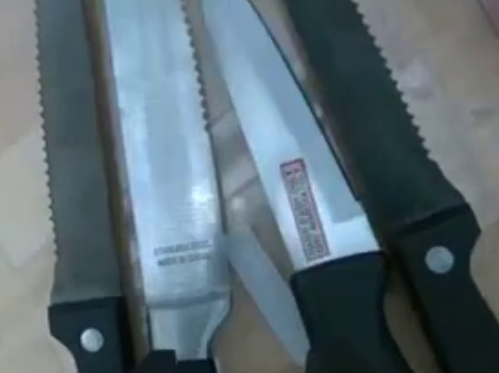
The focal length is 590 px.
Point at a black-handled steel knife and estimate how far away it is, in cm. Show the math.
Location: (419, 213)
Endpoints: (289, 248), (452, 185)
Size in pixels = √((452 − 289)² + (248 − 185)²) = 175 px
Physical size ≈ 3.9 cm
Distance from the camera = focal length × physical size / size in pixels = 590 × 3.9 / 175 = 13.1 cm
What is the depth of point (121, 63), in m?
0.14
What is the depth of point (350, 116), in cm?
14.0
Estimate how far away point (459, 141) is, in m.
0.14
